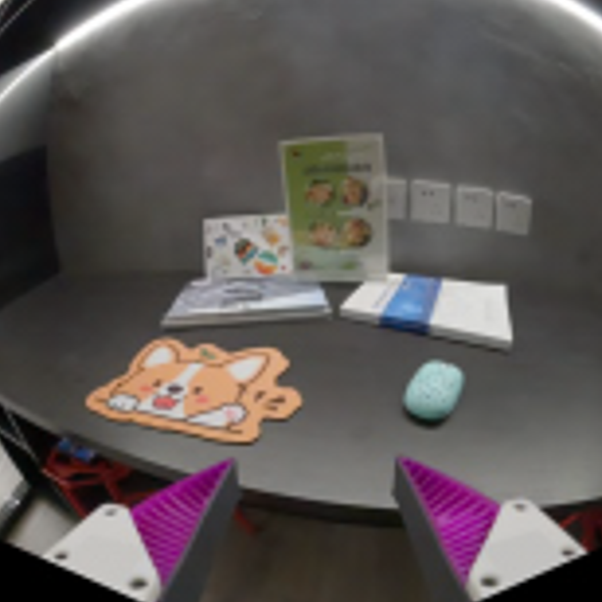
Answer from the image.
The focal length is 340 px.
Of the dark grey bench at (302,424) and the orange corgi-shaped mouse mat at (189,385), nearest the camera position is the dark grey bench.
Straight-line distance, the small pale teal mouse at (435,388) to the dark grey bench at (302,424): 6.0 in.
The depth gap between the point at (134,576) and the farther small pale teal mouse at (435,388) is 11.6 in.
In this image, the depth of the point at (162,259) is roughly 35.9 in.
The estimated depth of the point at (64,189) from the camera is 35.6 in.
